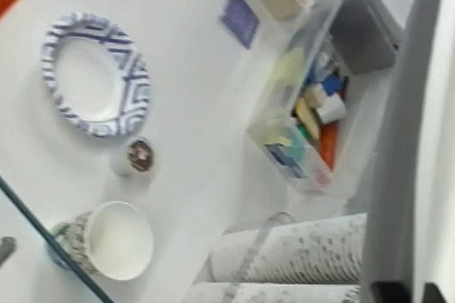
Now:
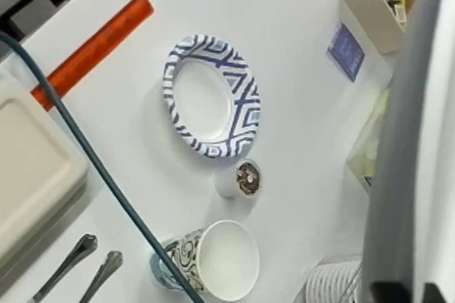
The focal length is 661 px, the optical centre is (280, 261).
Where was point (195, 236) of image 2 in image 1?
[83, 219]
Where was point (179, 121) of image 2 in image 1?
[63, 102]
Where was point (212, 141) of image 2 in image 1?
[100, 120]
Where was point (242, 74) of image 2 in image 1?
[128, 50]
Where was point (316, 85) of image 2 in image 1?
[210, 55]
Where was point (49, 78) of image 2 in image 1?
out of view
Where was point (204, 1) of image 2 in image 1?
out of view
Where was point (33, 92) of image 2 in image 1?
out of view
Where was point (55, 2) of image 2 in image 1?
out of view
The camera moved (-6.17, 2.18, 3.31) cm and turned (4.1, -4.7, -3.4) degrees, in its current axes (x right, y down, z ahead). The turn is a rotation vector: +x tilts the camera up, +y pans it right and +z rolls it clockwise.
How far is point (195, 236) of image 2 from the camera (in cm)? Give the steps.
Match in image 1: (83, 219)
Lens distortion: small
Corrected for the turn = (83, 219) rotated by (-4.1, 4.7, 3.4) degrees = (143, 257)
Shift in x = 143 − 195 = -52 px
Pixels from centre = 143 − 280 = -137 px
Depth = (focal length × move right − pixels from centre × move ahead) / shift = (661 × (-6.17) − (-137) × 3.31) / (-52) = (-4078.37 − (-453.47)) / (-52) = -3624.9 / (-52) = 69.7 cm
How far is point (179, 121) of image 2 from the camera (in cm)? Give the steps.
Match in image 1: (63, 102)
Lens distortion: small
Corrected for the turn = (63, 102) rotated by (-4.1, 4.7, 3.4) degrees = (132, 144)
Shift in x = 132 − 179 = -47 px
Pixels from centre = 132 − 280 = -148 px
Depth = (focal length × move right − pixels from centre × move ahead) / shift = (661 × (-6.17) − (-148) × 3.31) / (-47) = (-4078.37 − (-489.88)) / (-47) = -3588.49 / (-47) = 76.4 cm
